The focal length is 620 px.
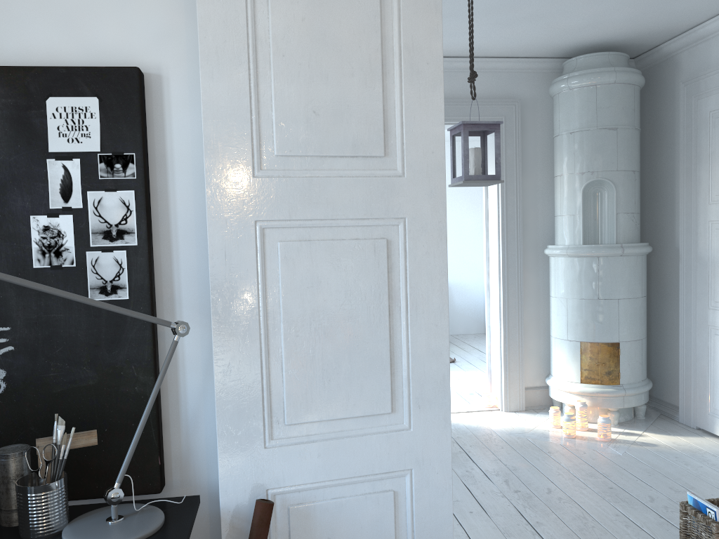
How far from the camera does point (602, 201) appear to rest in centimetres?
463

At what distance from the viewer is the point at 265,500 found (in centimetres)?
164

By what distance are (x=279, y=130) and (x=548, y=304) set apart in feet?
13.0

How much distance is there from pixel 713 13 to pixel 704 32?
0.21 meters

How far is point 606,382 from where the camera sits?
456 cm

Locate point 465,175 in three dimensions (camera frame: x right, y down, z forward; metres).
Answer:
(0.55, -0.55, 3.23)

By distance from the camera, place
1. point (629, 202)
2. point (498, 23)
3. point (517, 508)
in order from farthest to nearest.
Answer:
point (629, 202)
point (498, 23)
point (517, 508)

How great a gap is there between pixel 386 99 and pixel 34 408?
1.27 metres

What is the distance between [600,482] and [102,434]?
2902 millimetres

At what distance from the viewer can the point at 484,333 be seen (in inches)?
361

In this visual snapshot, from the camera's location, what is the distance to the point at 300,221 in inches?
65.3

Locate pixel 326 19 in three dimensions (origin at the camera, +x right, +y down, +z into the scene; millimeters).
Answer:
(-86, -692, 1645)

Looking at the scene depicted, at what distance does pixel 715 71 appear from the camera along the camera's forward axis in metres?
4.13

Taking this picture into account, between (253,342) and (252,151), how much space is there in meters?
0.50

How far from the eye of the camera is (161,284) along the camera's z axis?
1753 millimetres

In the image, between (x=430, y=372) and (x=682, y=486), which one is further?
(x=682, y=486)

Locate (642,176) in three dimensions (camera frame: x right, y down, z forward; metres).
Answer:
(2.32, -0.85, 5.09)

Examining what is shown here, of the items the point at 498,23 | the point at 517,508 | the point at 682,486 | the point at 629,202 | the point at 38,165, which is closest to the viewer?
the point at 38,165

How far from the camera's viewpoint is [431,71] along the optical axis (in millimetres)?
1737

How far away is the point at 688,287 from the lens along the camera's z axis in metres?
4.49

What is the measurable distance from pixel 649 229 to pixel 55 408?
4674mm

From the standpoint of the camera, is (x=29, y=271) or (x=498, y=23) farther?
(x=498, y=23)

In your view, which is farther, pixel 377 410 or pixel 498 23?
pixel 498 23
